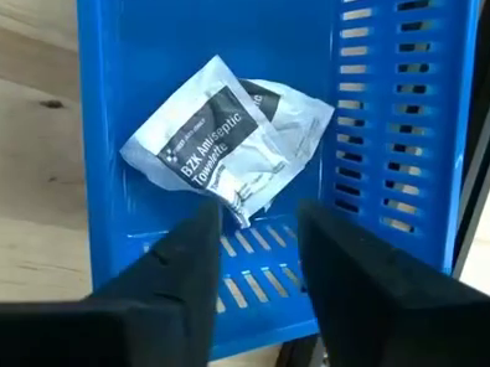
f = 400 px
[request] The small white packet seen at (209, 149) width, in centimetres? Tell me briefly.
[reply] Something like 5.1 cm.
